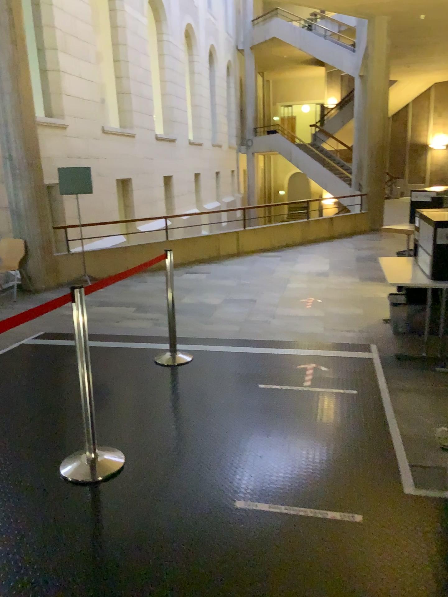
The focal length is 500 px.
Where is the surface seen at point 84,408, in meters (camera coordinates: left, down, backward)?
(0.76, 0.63, -2.71)

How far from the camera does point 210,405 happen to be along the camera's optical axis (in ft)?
11.4

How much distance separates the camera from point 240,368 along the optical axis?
4.24m

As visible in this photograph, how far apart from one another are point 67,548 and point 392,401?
2.42m

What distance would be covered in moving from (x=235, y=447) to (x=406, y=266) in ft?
9.14

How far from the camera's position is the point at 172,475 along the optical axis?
8.61ft

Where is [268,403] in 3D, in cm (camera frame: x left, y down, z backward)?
(-32, 79, -350)

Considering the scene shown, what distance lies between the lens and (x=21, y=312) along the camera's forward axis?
2.20 m

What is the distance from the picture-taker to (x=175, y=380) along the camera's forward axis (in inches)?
158

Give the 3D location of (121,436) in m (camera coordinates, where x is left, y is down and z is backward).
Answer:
(0.63, 0.89, -3.06)

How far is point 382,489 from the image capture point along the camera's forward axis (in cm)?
247

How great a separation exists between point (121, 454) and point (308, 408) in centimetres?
131

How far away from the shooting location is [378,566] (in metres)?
1.94

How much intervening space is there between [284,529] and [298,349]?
259 cm

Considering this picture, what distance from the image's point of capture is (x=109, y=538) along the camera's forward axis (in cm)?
215

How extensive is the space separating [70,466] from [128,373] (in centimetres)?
163

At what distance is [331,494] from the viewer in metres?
2.42

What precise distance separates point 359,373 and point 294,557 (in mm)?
2215
